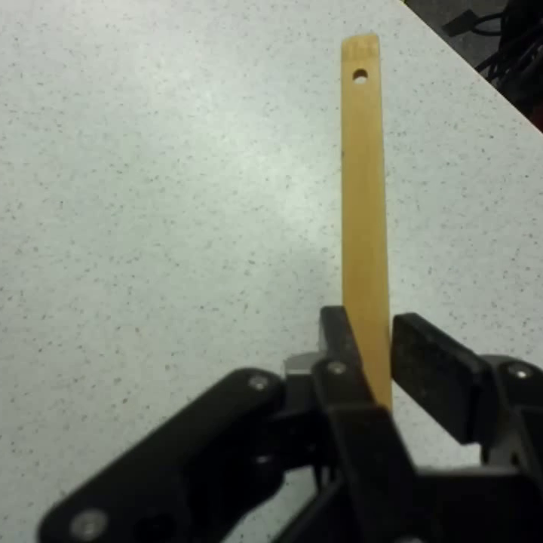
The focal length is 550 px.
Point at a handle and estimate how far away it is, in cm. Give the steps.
Position in the image: (364, 189)
Endpoints: (342, 224), (385, 222)
Size in pixels = √((385 − 342)² + (224 − 222)²) = 43 px
True size ≈ 1.3 cm
Distance = focal length × true size ÷ size in pixels = 550 × 1.3 ÷ 43 = 16.6 cm
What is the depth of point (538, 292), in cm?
26.2
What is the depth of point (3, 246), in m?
0.27
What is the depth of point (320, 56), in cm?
30.0
